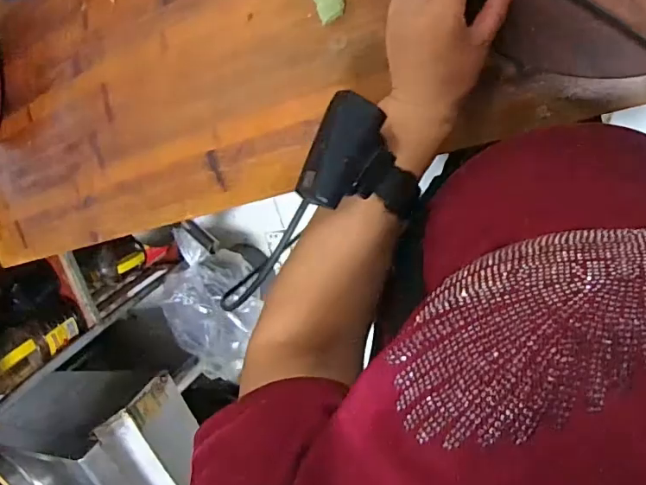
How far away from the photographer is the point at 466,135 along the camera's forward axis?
42.5 cm

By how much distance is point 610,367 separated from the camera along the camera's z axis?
0.489ft

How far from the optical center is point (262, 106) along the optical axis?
19.67 inches

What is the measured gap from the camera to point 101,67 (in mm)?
575

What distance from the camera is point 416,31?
33.3 centimetres

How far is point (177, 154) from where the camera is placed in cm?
56.3

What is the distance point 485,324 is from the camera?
0.18 meters
